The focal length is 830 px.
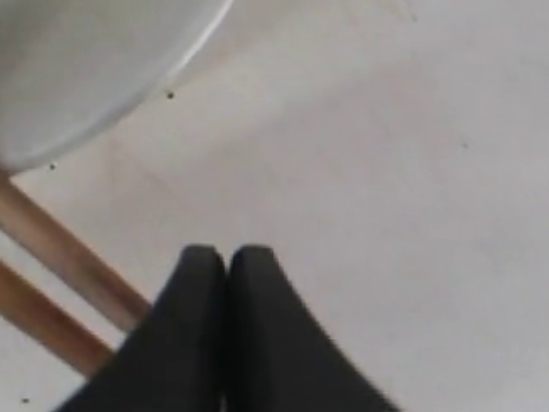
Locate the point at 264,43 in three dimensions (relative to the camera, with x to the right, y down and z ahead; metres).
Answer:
(-0.002, -0.033, 0.169)

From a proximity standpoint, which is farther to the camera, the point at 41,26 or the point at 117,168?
the point at 117,168

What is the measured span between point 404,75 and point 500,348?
74 millimetres

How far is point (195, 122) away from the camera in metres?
0.18

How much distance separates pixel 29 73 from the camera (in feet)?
0.43

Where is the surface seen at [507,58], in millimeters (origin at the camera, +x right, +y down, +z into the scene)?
(48, -31, 174)

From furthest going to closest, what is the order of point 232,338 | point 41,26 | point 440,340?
point 440,340 → point 41,26 → point 232,338

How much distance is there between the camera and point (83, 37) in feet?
0.43

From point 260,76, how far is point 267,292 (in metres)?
0.08

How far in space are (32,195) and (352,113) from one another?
0.07 meters

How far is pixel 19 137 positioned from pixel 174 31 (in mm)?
29

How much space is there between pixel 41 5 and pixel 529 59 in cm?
9.9

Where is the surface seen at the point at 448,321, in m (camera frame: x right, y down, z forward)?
(0.040, 0.026, 0.204)

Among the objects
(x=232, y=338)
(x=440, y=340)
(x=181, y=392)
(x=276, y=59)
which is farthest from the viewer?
(x=440, y=340)

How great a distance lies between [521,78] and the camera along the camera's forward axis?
176 millimetres

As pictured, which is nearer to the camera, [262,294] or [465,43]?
[262,294]

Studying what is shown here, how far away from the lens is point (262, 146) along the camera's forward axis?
0.18 metres

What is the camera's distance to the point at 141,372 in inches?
3.36

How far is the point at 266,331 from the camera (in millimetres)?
95

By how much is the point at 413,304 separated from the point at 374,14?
0.232ft

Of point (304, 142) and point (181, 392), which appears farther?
point (304, 142)

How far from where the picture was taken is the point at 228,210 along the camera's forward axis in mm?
188

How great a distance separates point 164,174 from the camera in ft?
0.60
